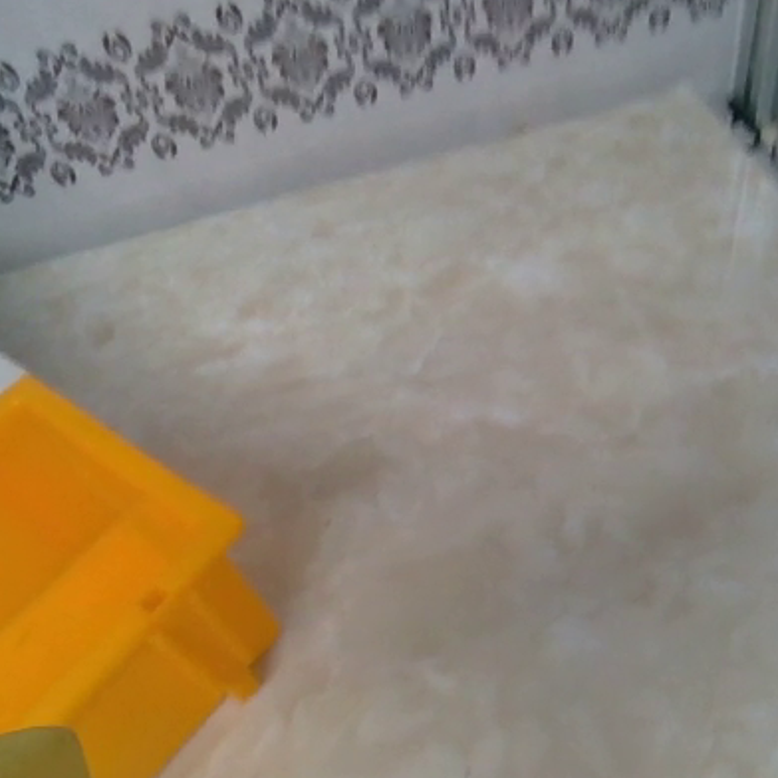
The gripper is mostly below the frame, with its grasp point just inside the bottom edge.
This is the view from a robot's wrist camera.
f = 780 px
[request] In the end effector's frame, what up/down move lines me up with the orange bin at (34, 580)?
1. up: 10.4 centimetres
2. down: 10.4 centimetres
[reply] 2. down: 10.4 centimetres
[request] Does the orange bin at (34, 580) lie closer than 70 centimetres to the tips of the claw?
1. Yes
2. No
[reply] 1. Yes
